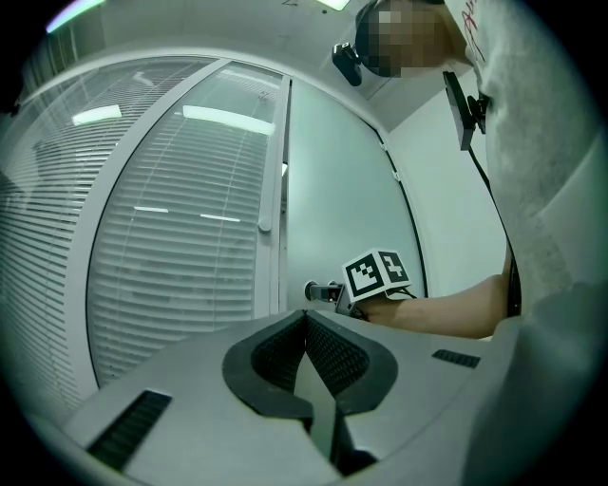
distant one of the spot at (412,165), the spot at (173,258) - The spot at (412,165).
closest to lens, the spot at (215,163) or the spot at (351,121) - The spot at (215,163).
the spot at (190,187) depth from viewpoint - 27.9 centimeters.
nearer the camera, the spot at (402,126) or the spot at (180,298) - The spot at (180,298).
